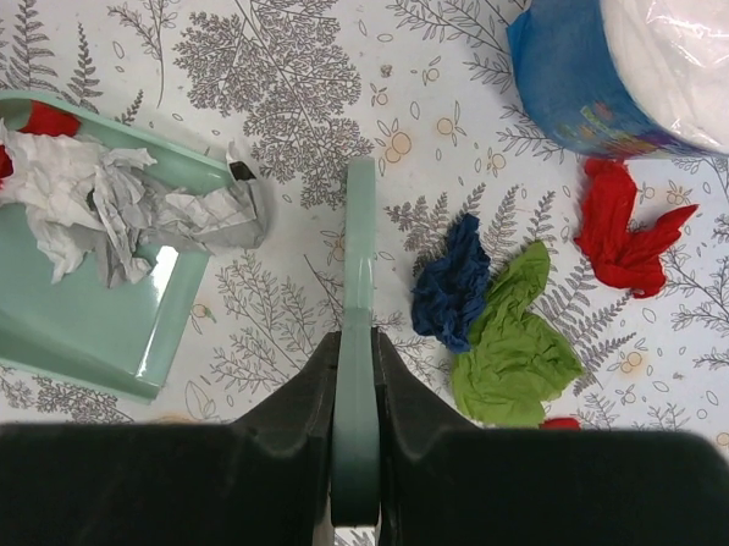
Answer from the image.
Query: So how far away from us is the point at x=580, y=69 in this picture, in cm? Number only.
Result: 17.5
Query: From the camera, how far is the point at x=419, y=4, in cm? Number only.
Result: 24.0
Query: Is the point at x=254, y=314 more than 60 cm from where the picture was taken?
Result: no
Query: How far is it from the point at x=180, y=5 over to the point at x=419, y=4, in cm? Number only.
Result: 12.1
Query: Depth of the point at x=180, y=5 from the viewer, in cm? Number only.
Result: 24.2
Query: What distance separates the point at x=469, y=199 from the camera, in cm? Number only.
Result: 25.9
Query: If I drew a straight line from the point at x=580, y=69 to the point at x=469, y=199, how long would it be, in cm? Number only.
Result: 9.4
